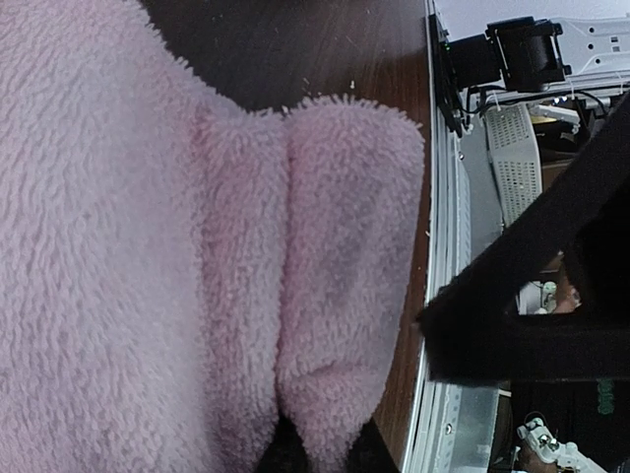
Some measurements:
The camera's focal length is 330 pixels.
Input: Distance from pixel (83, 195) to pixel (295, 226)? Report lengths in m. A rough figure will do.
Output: Just about 0.05 meters.
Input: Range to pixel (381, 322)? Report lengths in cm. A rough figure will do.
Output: Its depth is about 9 centimeters.
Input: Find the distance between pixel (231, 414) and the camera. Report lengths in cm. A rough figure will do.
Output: The depth is 8 centimeters.
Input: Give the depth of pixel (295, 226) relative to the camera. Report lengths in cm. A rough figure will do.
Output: 8 centimeters from the camera.
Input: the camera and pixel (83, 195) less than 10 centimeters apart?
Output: Yes
